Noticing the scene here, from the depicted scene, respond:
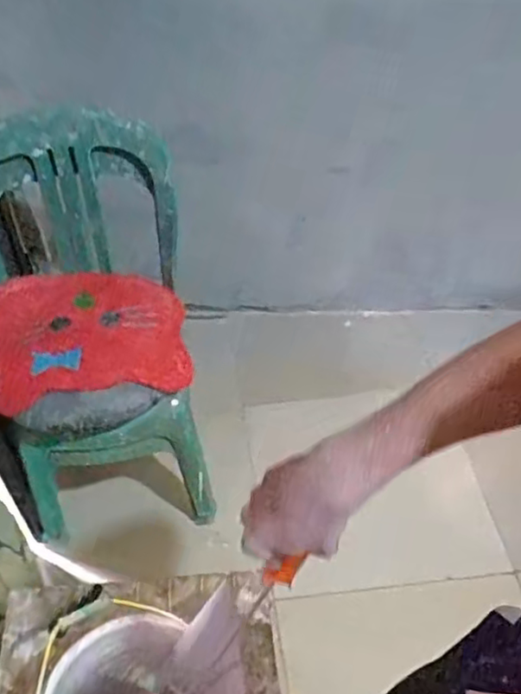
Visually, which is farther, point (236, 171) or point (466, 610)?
point (236, 171)

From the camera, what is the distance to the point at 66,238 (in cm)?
135.7

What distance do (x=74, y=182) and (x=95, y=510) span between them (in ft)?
2.691

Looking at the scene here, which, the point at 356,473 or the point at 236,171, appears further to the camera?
the point at 236,171

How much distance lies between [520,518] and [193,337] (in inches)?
40.73

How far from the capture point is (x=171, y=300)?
1.334 metres

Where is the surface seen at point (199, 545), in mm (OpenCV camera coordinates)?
(-160, 518, 1628)

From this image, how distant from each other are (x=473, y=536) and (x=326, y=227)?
3.004ft

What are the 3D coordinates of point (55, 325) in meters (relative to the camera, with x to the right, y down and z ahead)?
(-0.407, -0.042, 1.261)

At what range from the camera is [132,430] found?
4.122ft

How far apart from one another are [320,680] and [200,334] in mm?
1026

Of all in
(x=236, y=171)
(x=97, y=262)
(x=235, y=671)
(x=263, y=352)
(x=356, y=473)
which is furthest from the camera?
(x=263, y=352)

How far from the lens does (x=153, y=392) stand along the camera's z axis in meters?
1.228

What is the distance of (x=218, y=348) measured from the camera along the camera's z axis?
2.005m

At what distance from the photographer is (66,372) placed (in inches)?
46.99

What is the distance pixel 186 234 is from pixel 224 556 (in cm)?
93.0

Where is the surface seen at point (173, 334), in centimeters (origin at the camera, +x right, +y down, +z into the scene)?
(-17.5, -2.2, 128.1)

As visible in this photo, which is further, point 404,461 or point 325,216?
point 325,216

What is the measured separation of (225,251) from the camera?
1977 mm

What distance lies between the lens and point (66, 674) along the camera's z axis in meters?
0.777

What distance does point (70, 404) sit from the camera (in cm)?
114.8

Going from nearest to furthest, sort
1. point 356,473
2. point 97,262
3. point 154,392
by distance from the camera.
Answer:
point 356,473 → point 154,392 → point 97,262

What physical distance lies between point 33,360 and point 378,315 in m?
1.135
